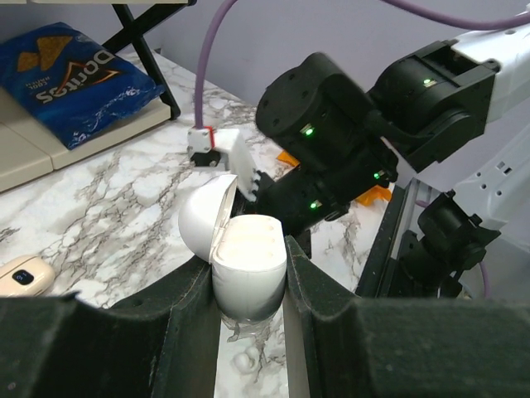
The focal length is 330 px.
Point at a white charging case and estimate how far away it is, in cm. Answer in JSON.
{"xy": [243, 246], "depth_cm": 10.5}
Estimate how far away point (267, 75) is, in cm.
78.4
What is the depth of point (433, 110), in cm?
22.7
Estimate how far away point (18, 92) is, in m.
0.486
